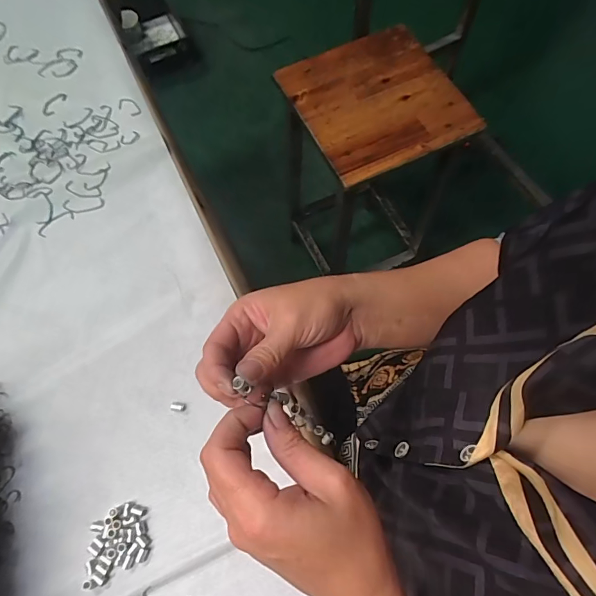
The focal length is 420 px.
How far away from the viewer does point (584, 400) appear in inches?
8.21

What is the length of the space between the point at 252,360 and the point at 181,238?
11.99 inches

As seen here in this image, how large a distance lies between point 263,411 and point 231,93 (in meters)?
1.494

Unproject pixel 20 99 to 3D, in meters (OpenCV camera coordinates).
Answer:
(-0.386, -0.276, 0.604)

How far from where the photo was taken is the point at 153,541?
1.261 ft

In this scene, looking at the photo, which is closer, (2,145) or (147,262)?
(147,262)

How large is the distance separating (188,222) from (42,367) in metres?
0.227

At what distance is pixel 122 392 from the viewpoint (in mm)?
442

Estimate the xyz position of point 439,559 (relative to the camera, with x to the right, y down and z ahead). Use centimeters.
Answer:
(8.8, 16.2, 25.0)

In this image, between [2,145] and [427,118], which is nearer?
[2,145]

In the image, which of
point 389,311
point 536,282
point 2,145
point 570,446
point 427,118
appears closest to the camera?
point 570,446

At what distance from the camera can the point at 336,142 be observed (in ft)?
2.488

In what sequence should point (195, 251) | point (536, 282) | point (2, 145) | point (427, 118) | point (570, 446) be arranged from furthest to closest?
point (427, 118), point (2, 145), point (195, 251), point (536, 282), point (570, 446)

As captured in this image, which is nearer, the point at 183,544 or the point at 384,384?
the point at 183,544

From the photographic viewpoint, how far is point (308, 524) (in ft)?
0.625

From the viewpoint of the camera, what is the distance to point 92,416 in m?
0.432

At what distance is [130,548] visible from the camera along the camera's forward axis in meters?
0.379

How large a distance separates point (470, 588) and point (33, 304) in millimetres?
500

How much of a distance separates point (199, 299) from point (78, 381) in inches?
6.04

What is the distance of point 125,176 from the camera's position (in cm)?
53.9

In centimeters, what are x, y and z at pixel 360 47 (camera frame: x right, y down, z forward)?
(12.5, -48.8, 83.6)

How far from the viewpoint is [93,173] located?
54.1cm

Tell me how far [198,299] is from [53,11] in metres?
0.528
